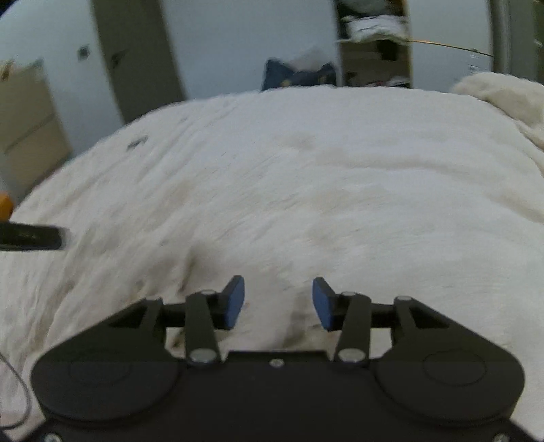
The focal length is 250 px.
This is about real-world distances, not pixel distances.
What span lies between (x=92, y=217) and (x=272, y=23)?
6.354 ft

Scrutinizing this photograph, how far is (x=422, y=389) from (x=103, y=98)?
2263 millimetres

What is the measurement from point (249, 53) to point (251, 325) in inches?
84.05

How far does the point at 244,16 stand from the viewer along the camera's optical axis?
1.50m

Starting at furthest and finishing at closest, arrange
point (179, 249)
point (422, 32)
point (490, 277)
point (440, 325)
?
point (422, 32) > point (179, 249) > point (490, 277) > point (440, 325)

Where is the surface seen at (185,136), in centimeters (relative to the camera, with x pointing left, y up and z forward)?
(22.3, 21.7, 55.4)

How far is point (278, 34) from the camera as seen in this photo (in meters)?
1.53

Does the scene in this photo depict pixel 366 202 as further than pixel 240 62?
No

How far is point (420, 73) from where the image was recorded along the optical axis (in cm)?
118.7

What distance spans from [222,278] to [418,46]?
1705 millimetres

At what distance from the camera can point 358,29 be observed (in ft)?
3.92

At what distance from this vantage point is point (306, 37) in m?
1.47

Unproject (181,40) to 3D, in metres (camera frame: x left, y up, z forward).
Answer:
(0.916, 1.761, 1.780)

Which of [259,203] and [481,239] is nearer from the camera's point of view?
[481,239]

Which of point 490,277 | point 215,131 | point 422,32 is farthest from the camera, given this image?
point 422,32

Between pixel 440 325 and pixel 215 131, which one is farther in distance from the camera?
pixel 215 131

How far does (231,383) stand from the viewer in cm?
4.8

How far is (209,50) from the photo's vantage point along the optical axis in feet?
5.85

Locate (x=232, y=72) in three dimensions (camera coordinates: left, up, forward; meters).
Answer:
(0.391, 1.319, 1.853)

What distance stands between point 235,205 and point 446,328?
26.6cm

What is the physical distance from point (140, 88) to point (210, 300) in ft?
7.76

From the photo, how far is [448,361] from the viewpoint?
47 mm

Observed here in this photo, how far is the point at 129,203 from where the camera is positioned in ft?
1.17
